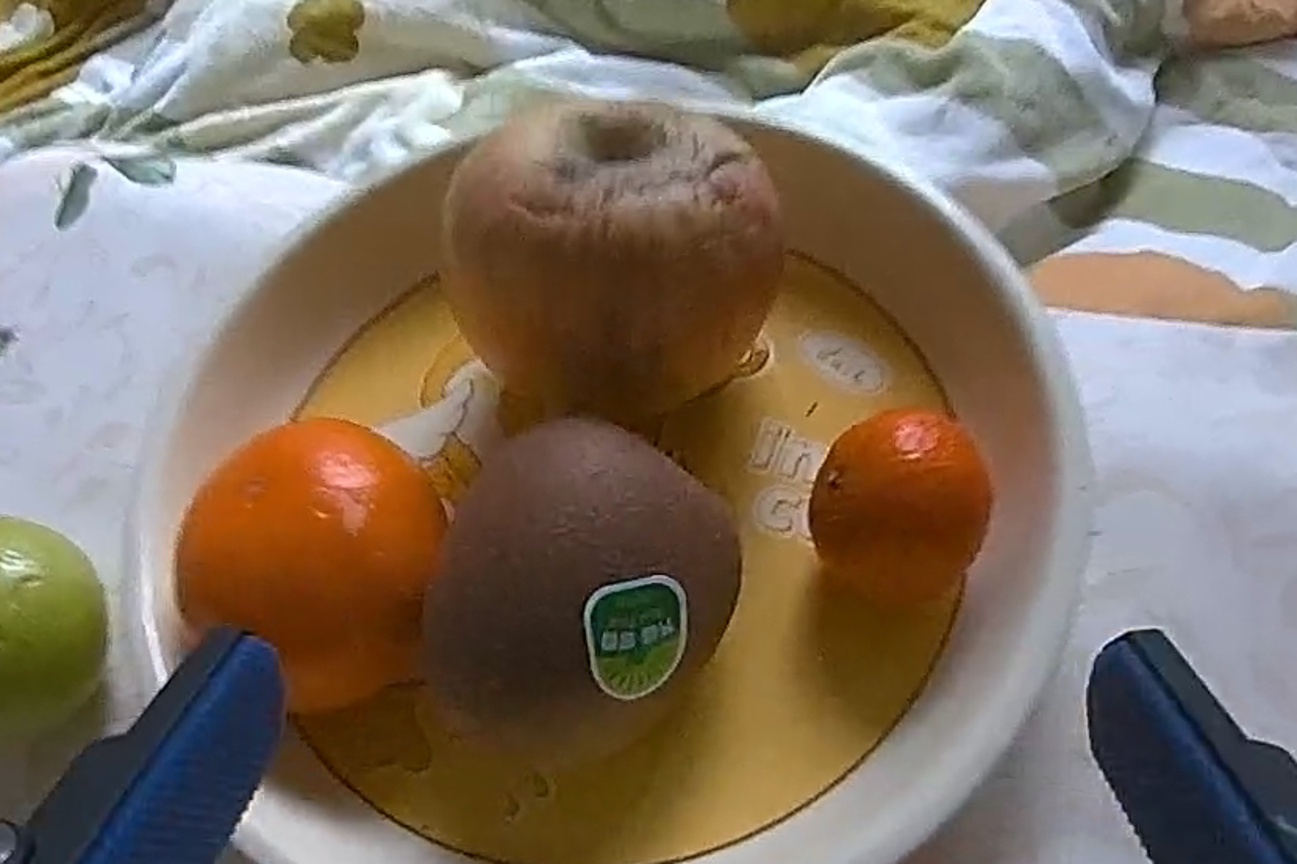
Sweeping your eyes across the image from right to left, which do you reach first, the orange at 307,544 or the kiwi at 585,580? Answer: the kiwi
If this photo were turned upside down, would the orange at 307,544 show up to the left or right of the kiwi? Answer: right
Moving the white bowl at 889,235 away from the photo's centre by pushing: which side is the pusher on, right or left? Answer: left
